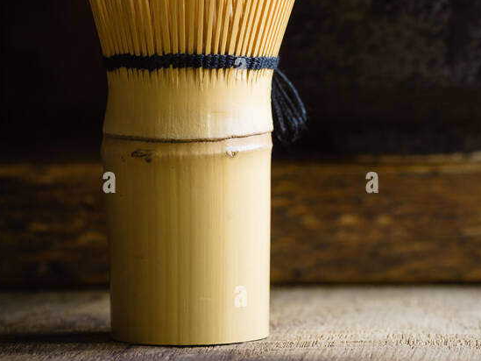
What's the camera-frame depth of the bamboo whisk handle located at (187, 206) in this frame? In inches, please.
Approx. 12.0 in

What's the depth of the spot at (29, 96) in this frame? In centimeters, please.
Approx. 43.1 cm

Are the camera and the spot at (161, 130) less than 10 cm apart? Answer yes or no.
No

